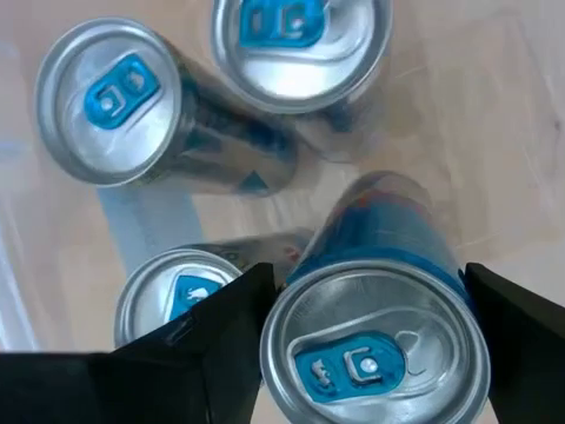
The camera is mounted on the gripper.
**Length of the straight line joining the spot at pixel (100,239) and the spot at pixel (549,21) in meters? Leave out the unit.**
0.312

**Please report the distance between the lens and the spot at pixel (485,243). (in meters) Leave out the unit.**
0.212

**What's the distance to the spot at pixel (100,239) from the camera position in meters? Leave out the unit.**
0.278

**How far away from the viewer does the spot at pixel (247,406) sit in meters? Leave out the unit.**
0.082

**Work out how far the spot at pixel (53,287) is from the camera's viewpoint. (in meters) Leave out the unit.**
0.290

